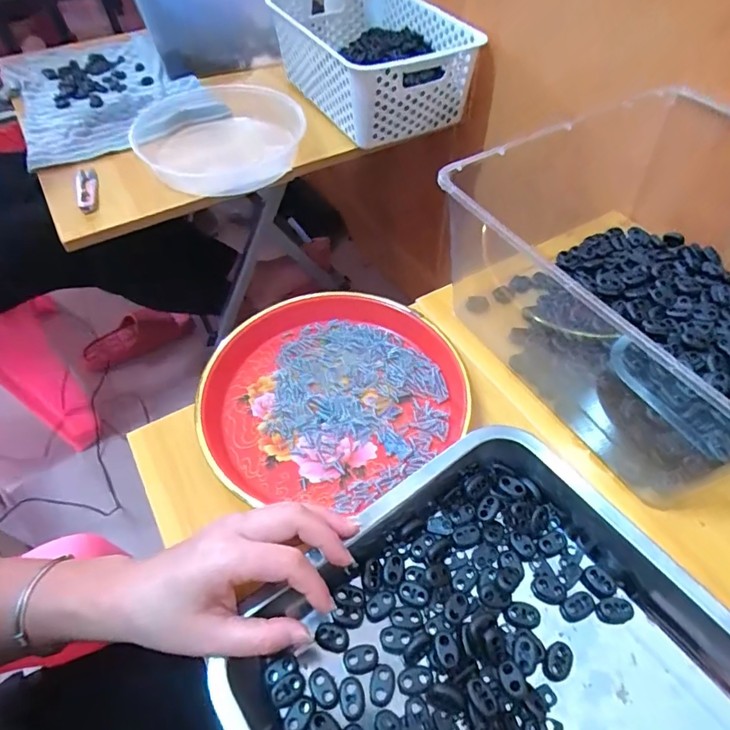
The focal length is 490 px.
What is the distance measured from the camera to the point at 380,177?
4.123 ft

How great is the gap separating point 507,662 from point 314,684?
0.119m

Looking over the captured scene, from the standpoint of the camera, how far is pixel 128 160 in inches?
31.49

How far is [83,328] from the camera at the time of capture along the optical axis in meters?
1.129

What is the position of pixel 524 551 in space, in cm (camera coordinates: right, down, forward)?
(11.4, 13.3, 35.3)

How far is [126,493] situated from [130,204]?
595 millimetres

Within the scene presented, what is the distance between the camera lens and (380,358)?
1.498 ft

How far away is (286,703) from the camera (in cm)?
29.9

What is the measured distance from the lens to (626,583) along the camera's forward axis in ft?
1.133

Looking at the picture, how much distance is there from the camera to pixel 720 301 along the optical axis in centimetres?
48.2

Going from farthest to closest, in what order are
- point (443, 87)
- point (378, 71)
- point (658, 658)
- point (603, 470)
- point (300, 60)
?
point (300, 60) → point (443, 87) → point (378, 71) → point (603, 470) → point (658, 658)

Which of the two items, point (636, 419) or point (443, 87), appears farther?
point (443, 87)

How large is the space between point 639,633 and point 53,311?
3.916 ft

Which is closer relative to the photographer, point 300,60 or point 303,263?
point 300,60

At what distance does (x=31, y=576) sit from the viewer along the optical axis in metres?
0.306

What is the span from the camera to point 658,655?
12.41 inches

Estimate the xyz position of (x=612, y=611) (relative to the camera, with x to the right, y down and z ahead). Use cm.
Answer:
(16.5, 16.5, 33.0)

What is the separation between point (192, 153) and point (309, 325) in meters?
0.483

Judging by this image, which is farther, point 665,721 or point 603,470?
point 603,470

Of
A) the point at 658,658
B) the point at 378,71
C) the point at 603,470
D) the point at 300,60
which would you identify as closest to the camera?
the point at 658,658

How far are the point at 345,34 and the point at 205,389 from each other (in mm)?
990

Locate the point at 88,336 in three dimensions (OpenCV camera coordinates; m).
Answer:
(-0.641, -0.066, 1.144)

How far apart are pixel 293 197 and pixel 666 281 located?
3.293 feet
